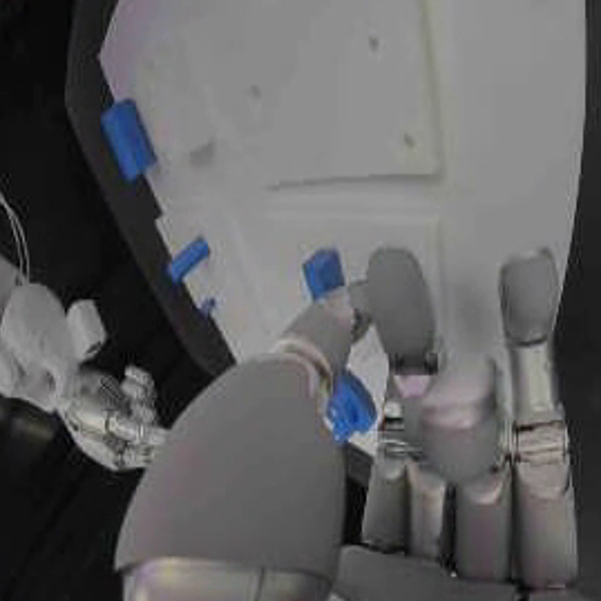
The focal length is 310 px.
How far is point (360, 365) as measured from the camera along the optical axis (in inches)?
9.30

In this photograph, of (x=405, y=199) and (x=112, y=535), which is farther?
(x=112, y=535)

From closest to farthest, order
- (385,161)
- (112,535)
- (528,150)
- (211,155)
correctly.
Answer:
1. (528,150)
2. (385,161)
3. (211,155)
4. (112,535)

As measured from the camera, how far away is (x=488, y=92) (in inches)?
3.68

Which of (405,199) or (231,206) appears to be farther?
(231,206)

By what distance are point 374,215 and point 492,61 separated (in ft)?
0.28

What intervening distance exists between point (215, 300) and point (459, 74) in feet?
0.98

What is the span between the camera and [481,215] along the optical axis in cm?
11.9

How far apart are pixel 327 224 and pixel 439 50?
0.332ft

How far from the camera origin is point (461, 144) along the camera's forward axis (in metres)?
0.11

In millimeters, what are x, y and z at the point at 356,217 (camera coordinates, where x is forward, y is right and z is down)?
(167, 30, -37)

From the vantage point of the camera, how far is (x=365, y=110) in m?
0.13

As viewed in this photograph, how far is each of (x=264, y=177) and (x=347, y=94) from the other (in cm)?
8.2

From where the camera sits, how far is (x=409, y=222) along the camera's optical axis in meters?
0.14

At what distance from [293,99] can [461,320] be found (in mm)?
130

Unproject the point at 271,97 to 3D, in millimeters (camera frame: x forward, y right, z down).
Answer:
(162, -19, -91)

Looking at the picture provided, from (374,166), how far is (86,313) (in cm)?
33.1

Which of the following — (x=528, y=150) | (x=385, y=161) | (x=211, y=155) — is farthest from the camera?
(x=211, y=155)

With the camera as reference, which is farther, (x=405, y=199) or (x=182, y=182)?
(x=182, y=182)

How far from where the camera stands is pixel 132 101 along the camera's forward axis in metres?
0.26

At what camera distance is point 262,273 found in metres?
0.26

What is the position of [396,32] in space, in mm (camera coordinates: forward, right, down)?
(103, 33, -87)

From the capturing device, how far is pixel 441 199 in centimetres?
12.9
